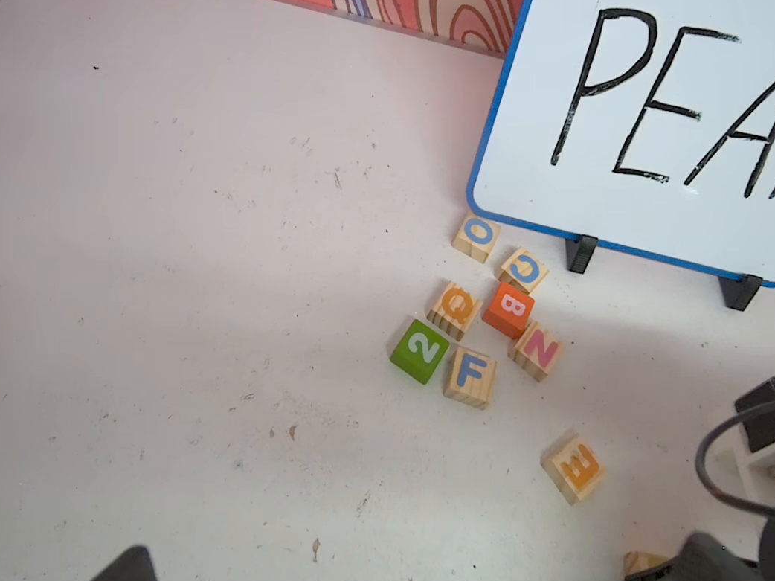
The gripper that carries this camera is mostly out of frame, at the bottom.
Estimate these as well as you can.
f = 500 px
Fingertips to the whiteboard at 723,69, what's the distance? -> Estimated at 39.5 centimeters.
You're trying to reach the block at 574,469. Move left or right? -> Right!
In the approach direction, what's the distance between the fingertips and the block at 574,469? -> Looks like 17.7 centimeters.
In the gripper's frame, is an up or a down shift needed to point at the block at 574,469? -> In the end effector's frame, pointing straight at the block at 574,469 requires the gripper to move down.
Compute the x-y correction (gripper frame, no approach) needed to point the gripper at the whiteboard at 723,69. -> You'd move 22.9 centimeters to the right and 6.0 centimeters up.
